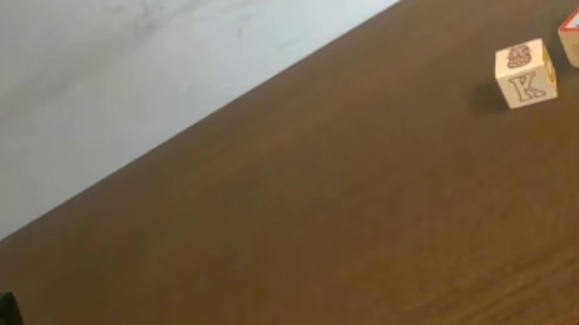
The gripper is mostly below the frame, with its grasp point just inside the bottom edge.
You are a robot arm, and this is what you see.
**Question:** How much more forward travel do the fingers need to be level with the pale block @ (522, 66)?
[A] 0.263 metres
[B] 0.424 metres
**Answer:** [A]

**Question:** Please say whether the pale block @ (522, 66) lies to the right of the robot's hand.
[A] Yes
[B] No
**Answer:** [A]

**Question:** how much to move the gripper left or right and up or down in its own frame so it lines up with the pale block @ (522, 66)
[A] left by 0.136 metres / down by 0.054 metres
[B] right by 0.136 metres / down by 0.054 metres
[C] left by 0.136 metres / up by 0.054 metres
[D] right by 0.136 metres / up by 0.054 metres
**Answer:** [B]

